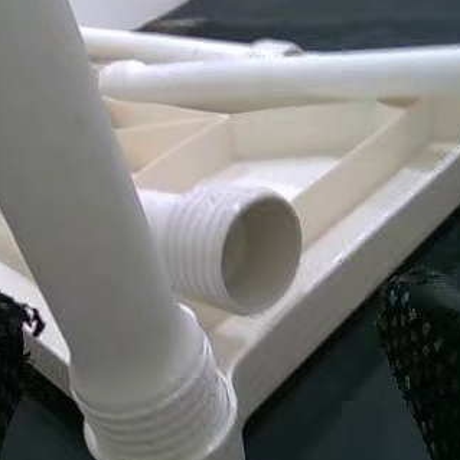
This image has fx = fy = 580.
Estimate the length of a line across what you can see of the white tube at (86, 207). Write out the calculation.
True span: about 3.2 cm
Opposite edges: (16, 238), (132, 188)
Apparent span = sqrt((132 - 16)^2 + (238 - 188)^2) = 126 px
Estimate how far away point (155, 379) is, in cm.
16.0
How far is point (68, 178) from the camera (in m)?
0.132
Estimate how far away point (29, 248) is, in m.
0.143
